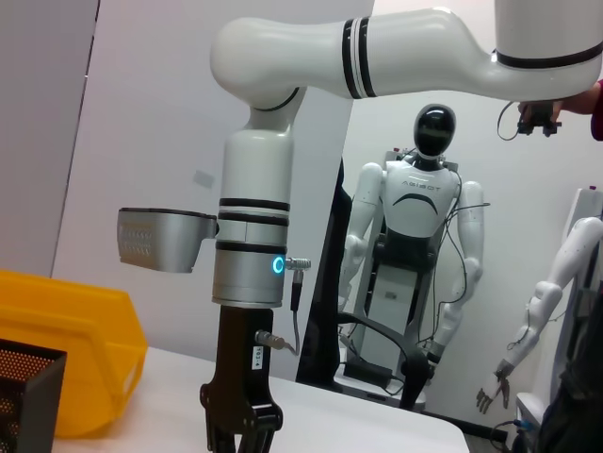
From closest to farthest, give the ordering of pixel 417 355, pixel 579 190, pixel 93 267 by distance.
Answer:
pixel 93 267 < pixel 417 355 < pixel 579 190

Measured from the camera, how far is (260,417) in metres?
0.467

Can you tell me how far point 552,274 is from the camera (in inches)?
90.44

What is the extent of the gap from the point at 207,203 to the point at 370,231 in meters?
1.688

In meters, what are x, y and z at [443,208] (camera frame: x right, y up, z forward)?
(0.600, 0.082, 2.320)

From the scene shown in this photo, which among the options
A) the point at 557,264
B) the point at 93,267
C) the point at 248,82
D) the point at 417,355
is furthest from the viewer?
the point at 557,264

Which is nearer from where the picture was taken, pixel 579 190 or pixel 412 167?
pixel 412 167

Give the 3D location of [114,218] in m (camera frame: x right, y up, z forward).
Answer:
(-0.272, 0.015, 0.870)

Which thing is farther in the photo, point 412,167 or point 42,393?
point 412,167

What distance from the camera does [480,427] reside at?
110.69 inches

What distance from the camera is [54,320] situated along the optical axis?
0.515 meters

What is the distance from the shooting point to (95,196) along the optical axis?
867mm

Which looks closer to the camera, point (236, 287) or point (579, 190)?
point (236, 287)

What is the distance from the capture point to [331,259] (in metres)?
1.569

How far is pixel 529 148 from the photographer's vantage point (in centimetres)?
263.5

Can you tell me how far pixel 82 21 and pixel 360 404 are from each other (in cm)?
66.0

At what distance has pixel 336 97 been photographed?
85.7cm

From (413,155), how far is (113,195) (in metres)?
1.702

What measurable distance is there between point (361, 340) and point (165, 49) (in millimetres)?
1958

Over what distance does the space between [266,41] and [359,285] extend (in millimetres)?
2177

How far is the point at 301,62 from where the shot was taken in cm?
45.6

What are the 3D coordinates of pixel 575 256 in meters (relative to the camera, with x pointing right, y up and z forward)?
(1.094, -0.108, 2.259)

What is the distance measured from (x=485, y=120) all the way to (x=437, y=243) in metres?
0.652
